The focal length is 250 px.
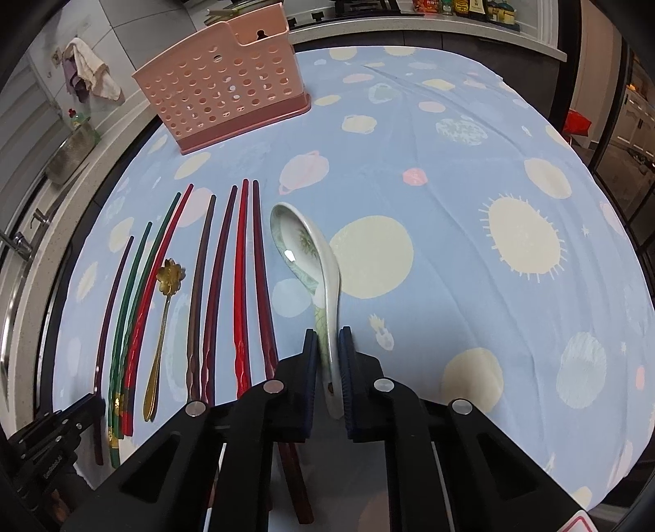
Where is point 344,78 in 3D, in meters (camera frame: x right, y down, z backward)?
(0.023, -0.284, -0.285)

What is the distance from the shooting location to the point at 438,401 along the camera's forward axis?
10.0 cm

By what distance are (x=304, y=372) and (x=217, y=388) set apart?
0.244 ft

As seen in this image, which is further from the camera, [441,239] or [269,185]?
[269,185]

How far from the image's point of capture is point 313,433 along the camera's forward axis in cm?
10.5

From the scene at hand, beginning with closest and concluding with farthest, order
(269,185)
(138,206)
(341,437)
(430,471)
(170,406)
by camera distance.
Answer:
(430,471)
(341,437)
(170,406)
(269,185)
(138,206)

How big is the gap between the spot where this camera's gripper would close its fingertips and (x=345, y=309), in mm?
20

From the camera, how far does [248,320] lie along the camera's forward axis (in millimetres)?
141

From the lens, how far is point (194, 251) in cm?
17.7

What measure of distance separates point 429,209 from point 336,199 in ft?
0.207

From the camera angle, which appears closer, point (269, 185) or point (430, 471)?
point (430, 471)

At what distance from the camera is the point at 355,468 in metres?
0.093

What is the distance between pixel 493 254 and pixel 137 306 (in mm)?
260

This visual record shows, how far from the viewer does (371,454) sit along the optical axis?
9.5cm

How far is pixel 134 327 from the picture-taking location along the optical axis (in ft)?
0.513

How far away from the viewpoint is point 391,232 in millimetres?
148

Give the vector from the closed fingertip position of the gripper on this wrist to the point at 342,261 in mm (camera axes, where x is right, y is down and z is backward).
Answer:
(7, -44, -17)

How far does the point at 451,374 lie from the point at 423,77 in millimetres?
366

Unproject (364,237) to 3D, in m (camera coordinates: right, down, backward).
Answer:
(0.021, -0.022, -0.150)

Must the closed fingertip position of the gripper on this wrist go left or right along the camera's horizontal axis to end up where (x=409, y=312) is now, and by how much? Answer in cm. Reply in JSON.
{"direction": "right", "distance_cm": 4.0}

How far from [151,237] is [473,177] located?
286mm

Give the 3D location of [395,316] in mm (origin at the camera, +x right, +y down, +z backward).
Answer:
(34, 21, -125)

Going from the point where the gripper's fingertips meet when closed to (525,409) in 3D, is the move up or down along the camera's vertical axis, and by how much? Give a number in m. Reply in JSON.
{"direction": "down", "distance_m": 0.031}

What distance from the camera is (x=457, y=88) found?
0.761 ft

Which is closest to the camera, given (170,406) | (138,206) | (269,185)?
(170,406)

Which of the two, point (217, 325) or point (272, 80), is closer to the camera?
point (217, 325)

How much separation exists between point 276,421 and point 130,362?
0.160 m
